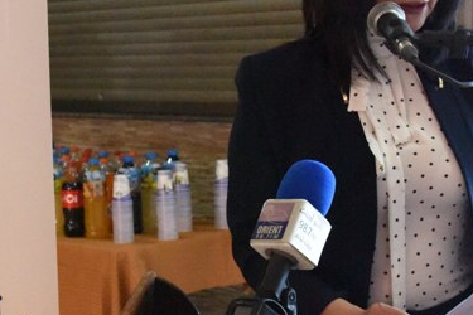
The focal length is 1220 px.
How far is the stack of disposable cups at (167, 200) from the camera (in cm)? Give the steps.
Edge pixels: (163, 168), (168, 240)
Physical size across the view ≈ 26.4 cm
Size in pixels = √((168 − 163)² + (240 − 168)²) = 72 px
Distance = focal length × physical size ÷ size in pixels = 1220 × 26.4 ÷ 72 = 447.3 cm
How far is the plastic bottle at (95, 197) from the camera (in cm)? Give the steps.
Edge pixels: (95, 163), (98, 239)
Physical size across the view ≈ 28.8 cm
Size in pixels = √((98 − 95)² + (239 − 163)²) = 76 px
Distance = focal length × physical size ÷ size in pixels = 1220 × 28.8 ÷ 76 = 462.3 cm
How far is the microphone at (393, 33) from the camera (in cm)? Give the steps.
Edge pixels: (384, 2), (413, 64)
Physical size across the view ≈ 8.7 cm
Size in pixels = √((413 − 384)² + (64 − 2)²) = 68 px
Distance = focal length × physical size ÷ size in pixels = 1220 × 8.7 ÷ 68 = 156.1 cm
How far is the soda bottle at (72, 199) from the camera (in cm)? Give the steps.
Edge pixels: (70, 161), (73, 237)
Physical size across the view ≈ 29.4 cm
Size in pixels = √((73 − 70)² + (237 − 161)²) = 76 px
Distance = focal length × physical size ÷ size in pixels = 1220 × 29.4 ÷ 76 = 471.9 cm
